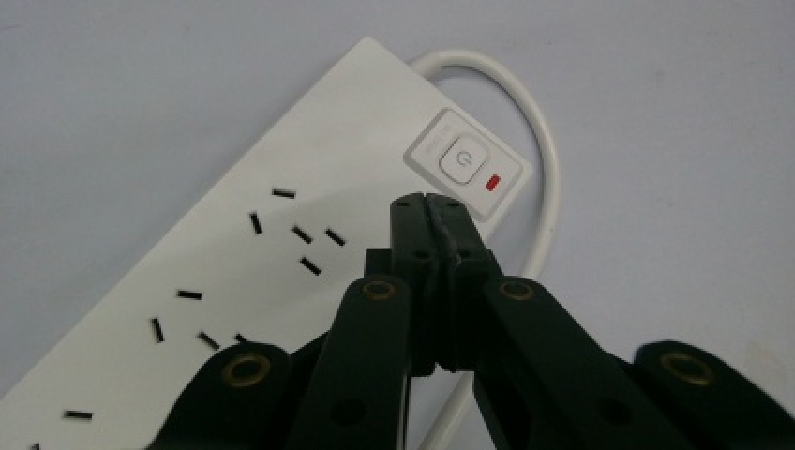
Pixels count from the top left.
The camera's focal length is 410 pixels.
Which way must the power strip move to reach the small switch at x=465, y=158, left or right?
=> right
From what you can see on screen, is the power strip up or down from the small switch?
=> down
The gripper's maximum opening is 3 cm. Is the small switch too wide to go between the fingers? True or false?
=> false
